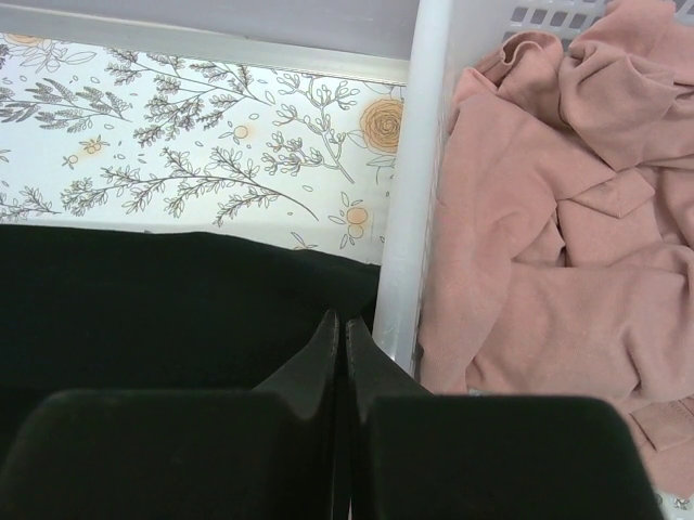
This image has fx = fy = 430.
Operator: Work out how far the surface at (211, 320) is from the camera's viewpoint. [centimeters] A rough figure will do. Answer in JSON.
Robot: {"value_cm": 22}
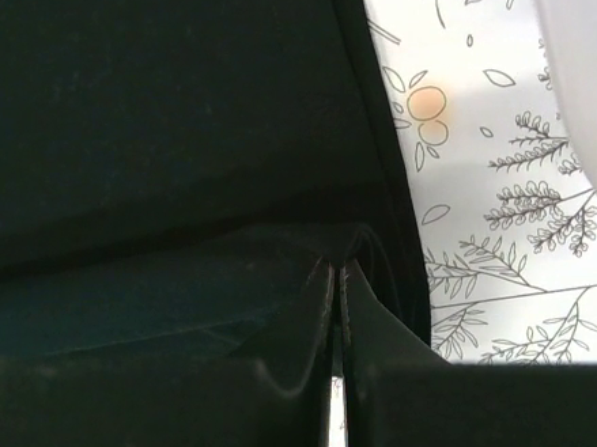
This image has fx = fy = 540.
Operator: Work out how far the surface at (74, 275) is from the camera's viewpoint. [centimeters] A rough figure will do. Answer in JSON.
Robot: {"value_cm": 25}
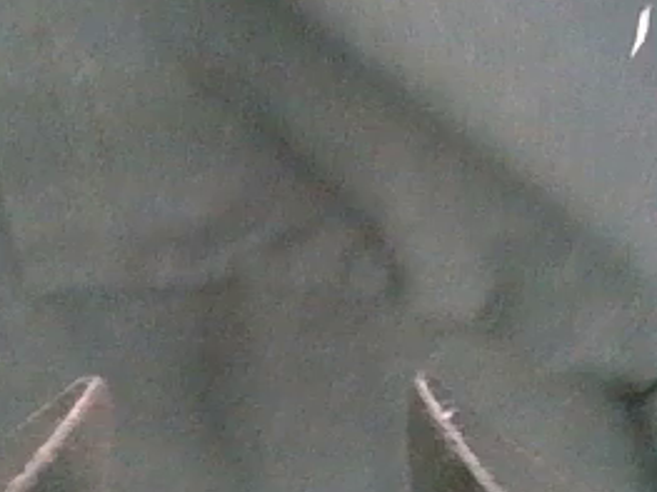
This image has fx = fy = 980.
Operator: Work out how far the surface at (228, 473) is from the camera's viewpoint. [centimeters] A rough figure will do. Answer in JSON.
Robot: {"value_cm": 21}
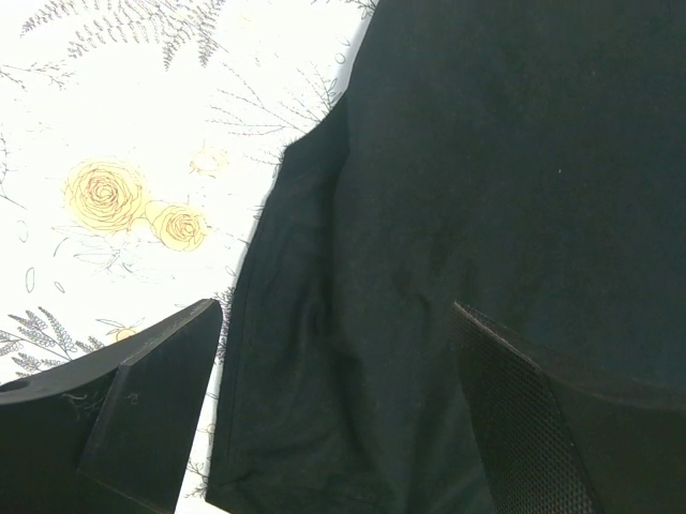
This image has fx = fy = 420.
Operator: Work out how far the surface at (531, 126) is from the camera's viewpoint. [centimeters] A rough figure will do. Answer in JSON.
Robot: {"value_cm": 28}
